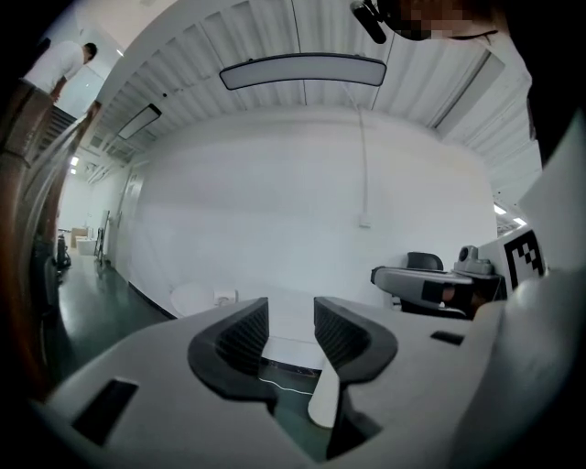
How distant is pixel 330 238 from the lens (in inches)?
40.00

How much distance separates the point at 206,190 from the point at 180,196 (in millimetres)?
415

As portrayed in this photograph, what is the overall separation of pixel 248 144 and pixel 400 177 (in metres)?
1.496

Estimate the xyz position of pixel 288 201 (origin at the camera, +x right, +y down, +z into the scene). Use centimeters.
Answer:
(-2.6, -24.4, 110.5)

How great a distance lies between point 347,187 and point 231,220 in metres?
1.036

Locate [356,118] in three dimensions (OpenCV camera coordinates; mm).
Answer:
(671, -1178, 1110)

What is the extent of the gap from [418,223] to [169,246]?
8.162ft

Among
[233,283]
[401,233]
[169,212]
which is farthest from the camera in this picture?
[169,212]

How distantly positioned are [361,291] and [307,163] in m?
1.139

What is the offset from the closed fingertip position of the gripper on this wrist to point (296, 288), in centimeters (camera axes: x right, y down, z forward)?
(2.4, 38.1, 90.4)

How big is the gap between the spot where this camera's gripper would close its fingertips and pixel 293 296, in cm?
96.1

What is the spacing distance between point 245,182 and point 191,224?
2.371 feet

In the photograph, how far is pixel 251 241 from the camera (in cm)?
111.7

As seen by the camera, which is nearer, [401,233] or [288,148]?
[401,233]

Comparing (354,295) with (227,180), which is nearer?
(354,295)

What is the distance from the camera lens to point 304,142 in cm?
115.5

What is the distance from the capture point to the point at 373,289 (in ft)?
3.011

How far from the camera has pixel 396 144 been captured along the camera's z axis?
3.330 ft

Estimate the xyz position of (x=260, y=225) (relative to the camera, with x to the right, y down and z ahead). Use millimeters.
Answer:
(-261, -50, 1121)

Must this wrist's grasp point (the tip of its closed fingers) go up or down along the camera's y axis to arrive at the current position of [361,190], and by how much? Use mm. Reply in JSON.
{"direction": "up", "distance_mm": 392}

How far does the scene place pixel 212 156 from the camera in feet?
4.332

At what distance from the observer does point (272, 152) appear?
1.193 metres

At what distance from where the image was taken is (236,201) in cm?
118.8

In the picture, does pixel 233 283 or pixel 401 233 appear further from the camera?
pixel 233 283

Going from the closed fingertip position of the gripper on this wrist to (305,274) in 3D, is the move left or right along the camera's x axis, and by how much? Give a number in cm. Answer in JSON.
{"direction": "right", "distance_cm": 9.4}

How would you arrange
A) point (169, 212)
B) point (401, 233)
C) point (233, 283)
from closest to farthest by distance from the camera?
point (401, 233), point (233, 283), point (169, 212)

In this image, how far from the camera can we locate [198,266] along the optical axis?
1.167 meters
